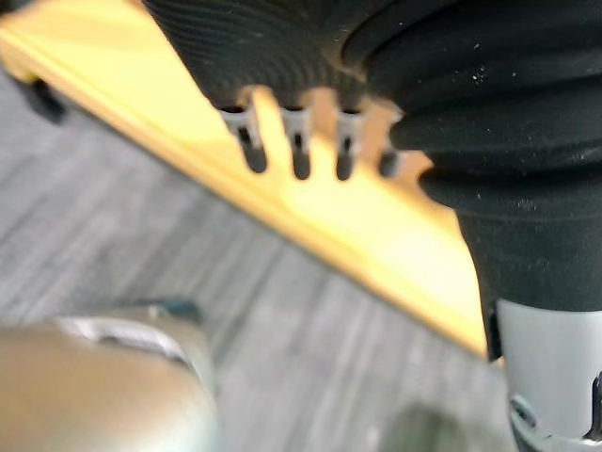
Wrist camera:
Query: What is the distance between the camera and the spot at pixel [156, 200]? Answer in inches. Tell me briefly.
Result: The camera is separated from the spot at pixel [156, 200] by 19.5 inches.
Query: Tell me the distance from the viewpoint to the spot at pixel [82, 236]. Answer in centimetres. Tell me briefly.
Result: The spot at pixel [82, 236] has a depth from the camera of 44.5 centimetres.
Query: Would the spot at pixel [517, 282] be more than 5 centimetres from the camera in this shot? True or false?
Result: True.
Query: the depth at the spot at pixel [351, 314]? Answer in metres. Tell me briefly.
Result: The spot at pixel [351, 314] appears at a camera distance of 0.590 metres.
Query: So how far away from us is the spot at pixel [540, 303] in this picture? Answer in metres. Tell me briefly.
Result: From where the picture was taken, the spot at pixel [540, 303] is about 0.069 metres away.
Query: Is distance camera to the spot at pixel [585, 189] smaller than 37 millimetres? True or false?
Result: False.
